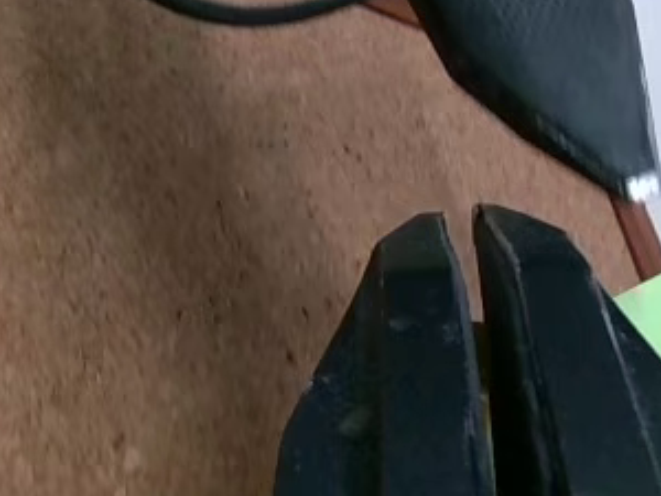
Range to the point at (510,272)? Measure in cm. Return JSON.

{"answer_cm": 8.3}

Range to the point at (113,38)? Measure in cm. Return JSON.

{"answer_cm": 21.1}

Range to the point at (289,466)? Measure in cm. Return JSON.

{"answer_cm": 6.8}

Range to the point at (521,322)? Measure in cm. Return JSON.

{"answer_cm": 7.6}

Range to the point at (170,234)? Measure in cm. Return JSON.

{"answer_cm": 19.1}

Range to the point at (355,71)? Measure in cm. Return JSON.

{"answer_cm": 26.1}

Give the depth of the point at (485,184) relative to the camera. Measure in cm. Return JSON.

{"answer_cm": 26.8}

